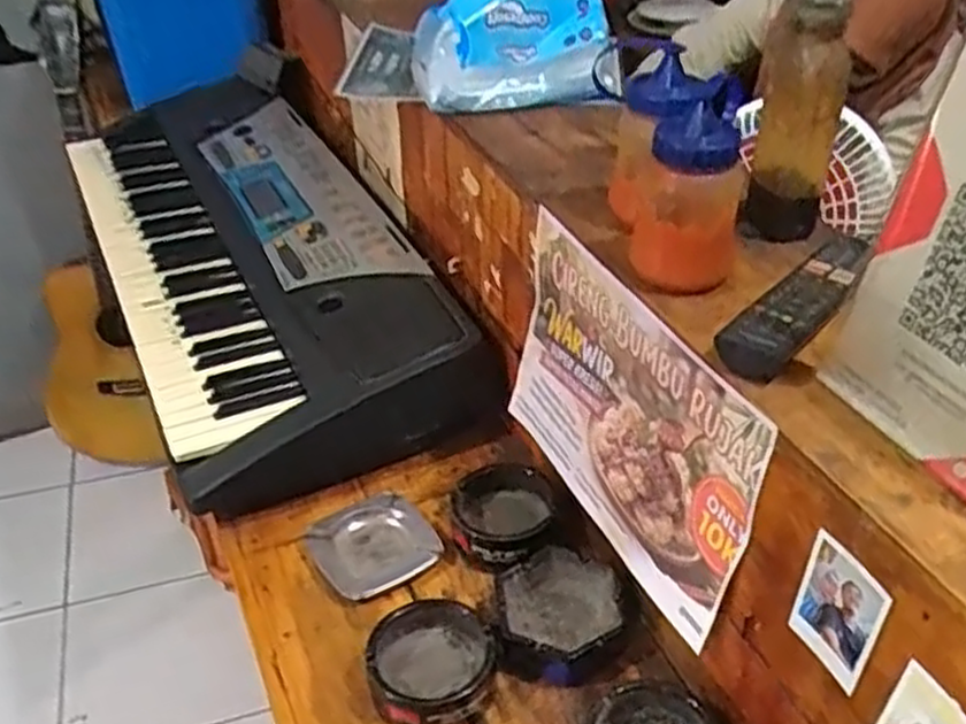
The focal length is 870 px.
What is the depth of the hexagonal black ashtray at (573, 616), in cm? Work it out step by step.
Endpoints: (493, 611), (636, 611)
Physical size: about 12.5 cm
Size in pixels = 636 - 493 = 143 px
Depth = focal length * physical size / size in pixels = 870 * 12.5 / 143 = 76.0 cm
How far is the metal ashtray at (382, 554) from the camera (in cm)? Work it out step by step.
Endpoints: (320, 575), (429, 521)
Physical size: about 11.6 cm
Size in pixels = sqrt((429 - 320)^2 + (575 - 521)^2) = 122 px
Depth = focal length * physical size / size in pixels = 870 * 11.6 / 122 = 82.7 cm
